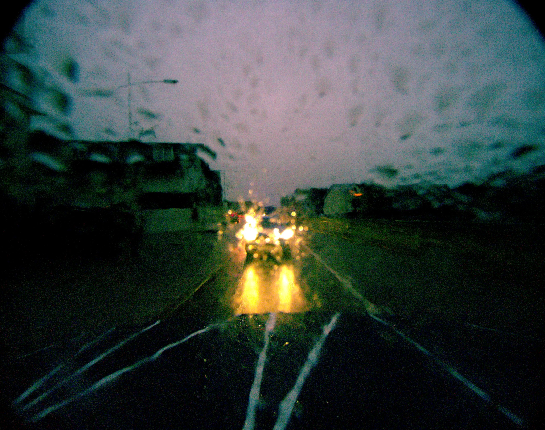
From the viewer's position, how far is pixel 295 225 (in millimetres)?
26057

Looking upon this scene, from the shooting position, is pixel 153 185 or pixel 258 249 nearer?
pixel 258 249

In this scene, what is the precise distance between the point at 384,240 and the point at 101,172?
25.5 meters

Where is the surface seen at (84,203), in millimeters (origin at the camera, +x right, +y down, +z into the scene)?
(-18902, -1389, 19168)

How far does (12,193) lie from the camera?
8.62m

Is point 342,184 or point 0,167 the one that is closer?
point 0,167

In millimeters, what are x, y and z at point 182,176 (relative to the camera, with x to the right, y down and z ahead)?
(-9606, -4229, 20153)

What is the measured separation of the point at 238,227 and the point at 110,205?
1373cm

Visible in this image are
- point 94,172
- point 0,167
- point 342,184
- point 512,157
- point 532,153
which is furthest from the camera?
point 342,184

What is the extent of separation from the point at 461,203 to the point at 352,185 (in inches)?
820

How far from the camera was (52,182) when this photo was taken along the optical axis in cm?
1877

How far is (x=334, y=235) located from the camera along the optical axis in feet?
45.6

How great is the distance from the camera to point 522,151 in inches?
533

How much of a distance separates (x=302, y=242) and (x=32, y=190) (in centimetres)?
1387

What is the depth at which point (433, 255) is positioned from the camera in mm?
6676

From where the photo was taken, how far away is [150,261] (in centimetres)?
693

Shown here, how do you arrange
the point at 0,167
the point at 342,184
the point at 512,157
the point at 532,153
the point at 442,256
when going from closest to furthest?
the point at 442,256, the point at 0,167, the point at 532,153, the point at 512,157, the point at 342,184

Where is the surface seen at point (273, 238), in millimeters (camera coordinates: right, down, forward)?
(-6, 827, 7359)

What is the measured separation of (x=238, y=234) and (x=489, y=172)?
1832 cm

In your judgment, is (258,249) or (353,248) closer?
(258,249)

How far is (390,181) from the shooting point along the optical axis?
41.4 meters

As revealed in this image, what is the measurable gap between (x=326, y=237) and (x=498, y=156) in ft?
45.5

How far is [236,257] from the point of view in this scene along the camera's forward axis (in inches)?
318
